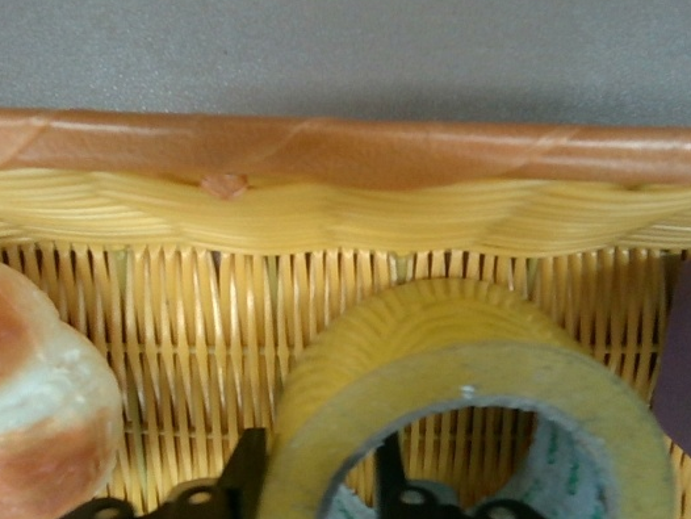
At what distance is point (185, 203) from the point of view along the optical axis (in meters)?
0.116

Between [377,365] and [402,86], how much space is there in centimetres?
8.6

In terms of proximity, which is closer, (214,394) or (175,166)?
(175,166)

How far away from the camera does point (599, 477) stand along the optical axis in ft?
0.405

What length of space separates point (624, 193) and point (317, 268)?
0.089 m

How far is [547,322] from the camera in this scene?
0.146 meters

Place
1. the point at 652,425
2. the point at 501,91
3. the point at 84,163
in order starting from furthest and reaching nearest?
the point at 501,91, the point at 652,425, the point at 84,163

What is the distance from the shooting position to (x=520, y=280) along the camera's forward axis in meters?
0.166

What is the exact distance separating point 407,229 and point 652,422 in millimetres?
75

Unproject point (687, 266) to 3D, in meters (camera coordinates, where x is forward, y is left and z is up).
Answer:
(0.158, -0.108, -0.002)

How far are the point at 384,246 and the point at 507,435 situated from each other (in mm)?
85

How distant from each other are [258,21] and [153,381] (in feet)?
0.383

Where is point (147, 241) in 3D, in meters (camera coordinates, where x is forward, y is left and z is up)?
(0.150, 0.058, 0.005)

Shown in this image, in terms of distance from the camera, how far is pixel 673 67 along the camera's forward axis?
156 millimetres

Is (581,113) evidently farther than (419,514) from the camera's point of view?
Yes

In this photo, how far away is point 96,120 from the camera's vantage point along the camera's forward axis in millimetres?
93

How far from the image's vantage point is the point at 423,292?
15.2 centimetres

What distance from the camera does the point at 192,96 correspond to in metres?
0.152

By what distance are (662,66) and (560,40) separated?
0.034 meters

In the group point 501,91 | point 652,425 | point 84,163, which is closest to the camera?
point 84,163

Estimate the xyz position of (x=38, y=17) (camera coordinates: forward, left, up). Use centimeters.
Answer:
(14.5, 8.5, 6.7)

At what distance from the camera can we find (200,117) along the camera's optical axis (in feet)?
0.310
